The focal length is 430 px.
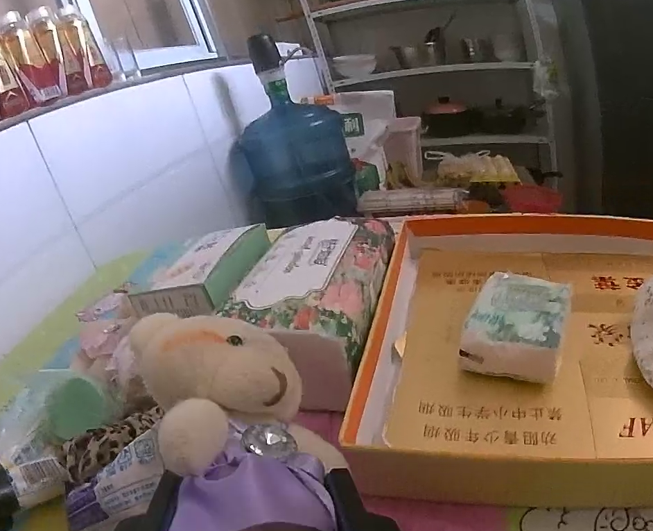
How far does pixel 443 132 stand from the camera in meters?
1.883

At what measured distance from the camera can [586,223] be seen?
0.960ft

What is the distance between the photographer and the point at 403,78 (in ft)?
6.467

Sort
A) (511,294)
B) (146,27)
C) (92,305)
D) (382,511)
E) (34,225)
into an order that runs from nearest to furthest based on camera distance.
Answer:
1. (382,511)
2. (511,294)
3. (92,305)
4. (34,225)
5. (146,27)

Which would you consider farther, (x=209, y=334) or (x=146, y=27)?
(x=146, y=27)

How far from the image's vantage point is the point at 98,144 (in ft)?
2.016

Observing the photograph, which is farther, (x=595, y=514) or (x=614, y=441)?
(x=614, y=441)

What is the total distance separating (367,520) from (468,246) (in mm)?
279

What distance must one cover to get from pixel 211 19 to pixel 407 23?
3.843ft

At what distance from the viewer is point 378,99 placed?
4.233 ft

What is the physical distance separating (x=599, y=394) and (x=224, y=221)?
878mm

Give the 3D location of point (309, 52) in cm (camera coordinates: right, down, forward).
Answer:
(-3.8, -98.3, 177.6)

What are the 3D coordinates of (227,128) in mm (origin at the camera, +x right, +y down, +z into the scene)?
(-233, -353, 1018)

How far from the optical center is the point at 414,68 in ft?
6.029

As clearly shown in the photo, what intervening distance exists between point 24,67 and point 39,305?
0.364 metres

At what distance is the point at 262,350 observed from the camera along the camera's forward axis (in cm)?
12.2

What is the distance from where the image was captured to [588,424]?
0.165 meters

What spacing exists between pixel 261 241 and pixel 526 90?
2.126 meters

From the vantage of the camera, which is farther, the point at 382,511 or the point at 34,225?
the point at 34,225

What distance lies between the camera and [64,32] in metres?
0.538

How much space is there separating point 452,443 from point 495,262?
7.00 inches

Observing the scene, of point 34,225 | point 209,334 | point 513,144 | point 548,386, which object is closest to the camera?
point 209,334

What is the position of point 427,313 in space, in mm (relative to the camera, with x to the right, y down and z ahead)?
(66, 29, 273)
